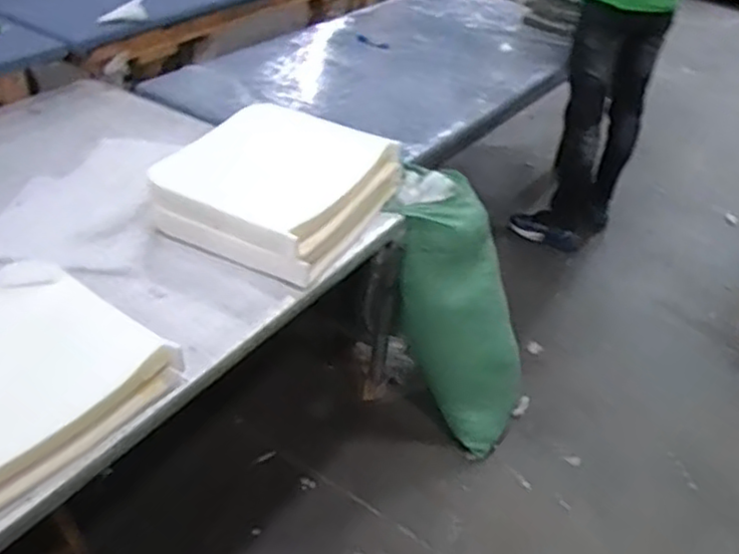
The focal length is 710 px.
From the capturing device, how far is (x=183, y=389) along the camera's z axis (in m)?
1.21

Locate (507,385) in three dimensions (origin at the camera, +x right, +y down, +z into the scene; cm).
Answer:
(36.5, 28.9, 189.5)

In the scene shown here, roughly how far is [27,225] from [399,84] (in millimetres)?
1341

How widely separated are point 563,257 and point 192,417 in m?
1.61

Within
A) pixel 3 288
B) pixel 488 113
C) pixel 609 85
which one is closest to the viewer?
pixel 3 288

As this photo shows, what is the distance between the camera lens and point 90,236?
1.48 metres

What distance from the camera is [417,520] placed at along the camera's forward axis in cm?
173.1

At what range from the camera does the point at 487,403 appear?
6.187ft

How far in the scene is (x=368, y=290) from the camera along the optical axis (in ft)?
6.09

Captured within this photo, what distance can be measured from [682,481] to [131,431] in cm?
145.8

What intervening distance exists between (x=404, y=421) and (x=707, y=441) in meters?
0.86

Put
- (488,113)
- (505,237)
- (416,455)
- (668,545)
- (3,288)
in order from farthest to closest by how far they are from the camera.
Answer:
(505,237) > (488,113) > (416,455) > (668,545) > (3,288)

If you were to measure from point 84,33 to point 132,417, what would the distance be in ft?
5.01

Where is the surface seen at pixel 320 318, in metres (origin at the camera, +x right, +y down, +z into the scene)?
(-0.135, 0.115, 1.960)

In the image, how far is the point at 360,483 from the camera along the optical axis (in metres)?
1.76

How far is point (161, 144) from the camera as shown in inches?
67.90

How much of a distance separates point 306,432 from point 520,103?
1.25m

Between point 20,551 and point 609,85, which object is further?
point 609,85

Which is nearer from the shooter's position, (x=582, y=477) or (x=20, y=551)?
(x=20, y=551)

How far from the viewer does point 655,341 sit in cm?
246.0

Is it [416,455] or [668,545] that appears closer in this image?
[668,545]

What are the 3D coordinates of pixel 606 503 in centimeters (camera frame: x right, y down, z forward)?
(60.7, 58.0, 183.9)

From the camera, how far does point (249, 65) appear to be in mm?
2273
